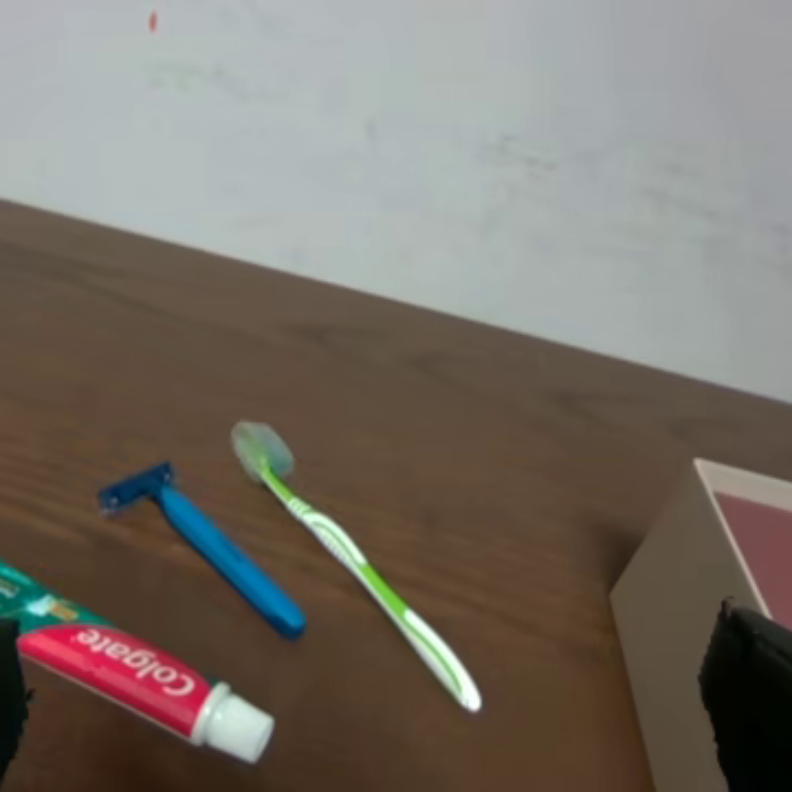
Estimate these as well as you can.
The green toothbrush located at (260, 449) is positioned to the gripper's left.
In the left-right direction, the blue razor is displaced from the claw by 10 centimetres left.
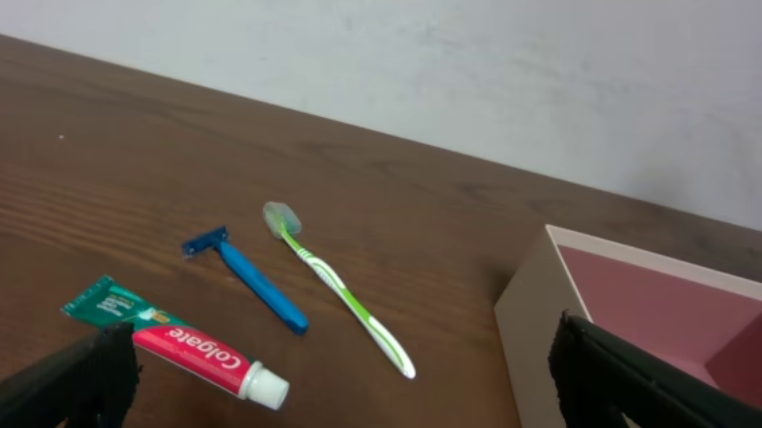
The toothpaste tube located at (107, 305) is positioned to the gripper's left.
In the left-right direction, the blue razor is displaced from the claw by 10 centimetres left.
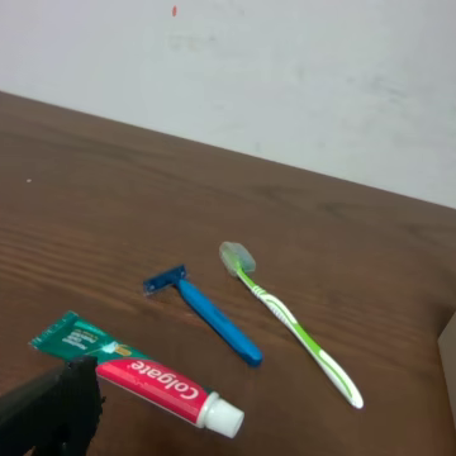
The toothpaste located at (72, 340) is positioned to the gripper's left.
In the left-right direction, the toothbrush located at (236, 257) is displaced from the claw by 5 centimetres left.
